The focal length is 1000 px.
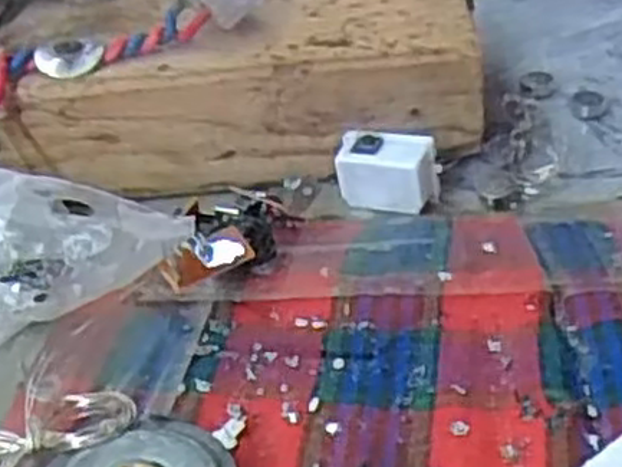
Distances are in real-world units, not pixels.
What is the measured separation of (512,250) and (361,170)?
0.05 m

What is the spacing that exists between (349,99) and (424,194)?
0.03 meters

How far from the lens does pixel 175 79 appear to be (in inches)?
10.78

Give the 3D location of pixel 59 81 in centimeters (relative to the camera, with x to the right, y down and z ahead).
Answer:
(-6.9, -4.2, 27.5)

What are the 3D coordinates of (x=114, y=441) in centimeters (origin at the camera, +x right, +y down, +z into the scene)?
(-3.9, 4.1, 19.7)

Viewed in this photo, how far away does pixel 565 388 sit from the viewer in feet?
0.69

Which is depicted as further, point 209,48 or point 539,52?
point 539,52

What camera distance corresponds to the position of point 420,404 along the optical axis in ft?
0.70

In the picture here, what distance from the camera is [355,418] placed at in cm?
21.1

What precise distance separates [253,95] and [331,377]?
0.296 ft

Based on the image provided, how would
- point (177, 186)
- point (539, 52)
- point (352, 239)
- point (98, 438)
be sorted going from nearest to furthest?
point (98, 438) → point (352, 239) → point (177, 186) → point (539, 52)

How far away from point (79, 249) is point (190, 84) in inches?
2.78

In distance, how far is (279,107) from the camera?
27.8 cm

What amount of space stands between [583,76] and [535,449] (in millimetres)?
176

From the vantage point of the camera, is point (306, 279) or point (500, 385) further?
point (306, 279)

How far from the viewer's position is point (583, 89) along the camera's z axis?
1.073 feet

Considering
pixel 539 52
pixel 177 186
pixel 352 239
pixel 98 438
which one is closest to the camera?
pixel 98 438

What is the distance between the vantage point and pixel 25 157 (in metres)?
0.28

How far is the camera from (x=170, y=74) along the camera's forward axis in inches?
10.80

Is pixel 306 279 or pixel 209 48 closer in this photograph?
pixel 306 279

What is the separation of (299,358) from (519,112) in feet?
0.41

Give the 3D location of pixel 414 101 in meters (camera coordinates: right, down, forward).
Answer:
(0.029, -0.037, 0.280)

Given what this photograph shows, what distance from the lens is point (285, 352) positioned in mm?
229
